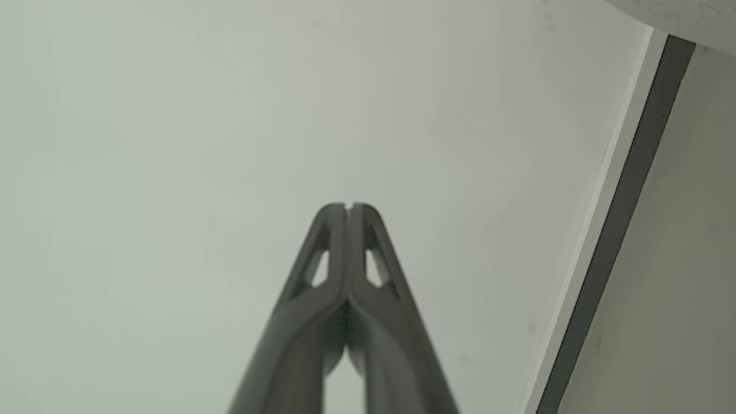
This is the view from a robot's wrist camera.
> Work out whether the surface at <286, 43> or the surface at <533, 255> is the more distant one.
the surface at <533, 255>
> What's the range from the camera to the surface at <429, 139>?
~683 millimeters
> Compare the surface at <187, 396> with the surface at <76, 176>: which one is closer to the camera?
the surface at <76, 176>
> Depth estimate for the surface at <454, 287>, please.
~802 millimeters
